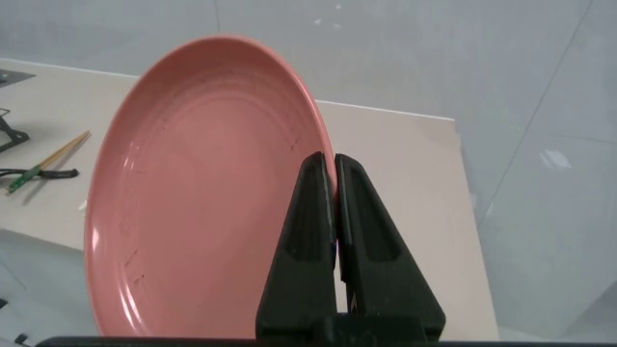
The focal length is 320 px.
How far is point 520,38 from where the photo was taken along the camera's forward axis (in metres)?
0.612

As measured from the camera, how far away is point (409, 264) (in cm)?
8.0

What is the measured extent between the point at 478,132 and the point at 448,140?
0.106 m

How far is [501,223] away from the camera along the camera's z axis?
86.7 cm

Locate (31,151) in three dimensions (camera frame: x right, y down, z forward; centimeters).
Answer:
(-58.1, -4.3, 65.0)

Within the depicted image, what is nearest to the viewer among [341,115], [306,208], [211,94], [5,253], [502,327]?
[306,208]

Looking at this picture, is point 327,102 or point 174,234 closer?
point 174,234

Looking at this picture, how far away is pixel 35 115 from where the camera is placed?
76.4cm

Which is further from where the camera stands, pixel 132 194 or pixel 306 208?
pixel 132 194

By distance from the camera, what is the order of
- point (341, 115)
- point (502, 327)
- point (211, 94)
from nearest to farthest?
point (211, 94) < point (341, 115) < point (502, 327)

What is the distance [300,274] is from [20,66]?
1368 mm

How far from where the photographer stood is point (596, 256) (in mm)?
856

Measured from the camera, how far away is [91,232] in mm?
205

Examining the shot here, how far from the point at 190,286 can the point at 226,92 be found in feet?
0.375

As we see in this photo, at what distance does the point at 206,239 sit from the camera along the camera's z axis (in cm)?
18.0

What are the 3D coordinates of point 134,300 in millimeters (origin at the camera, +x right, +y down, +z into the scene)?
(-108, 80, 193)

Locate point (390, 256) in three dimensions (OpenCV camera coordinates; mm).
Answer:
(22, 23, 84)

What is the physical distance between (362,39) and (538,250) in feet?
2.530

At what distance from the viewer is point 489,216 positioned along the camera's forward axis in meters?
0.866

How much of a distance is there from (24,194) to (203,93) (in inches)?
22.30

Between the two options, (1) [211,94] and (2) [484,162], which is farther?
(2) [484,162]

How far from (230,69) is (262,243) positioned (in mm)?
97

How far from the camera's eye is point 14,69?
0.983 m
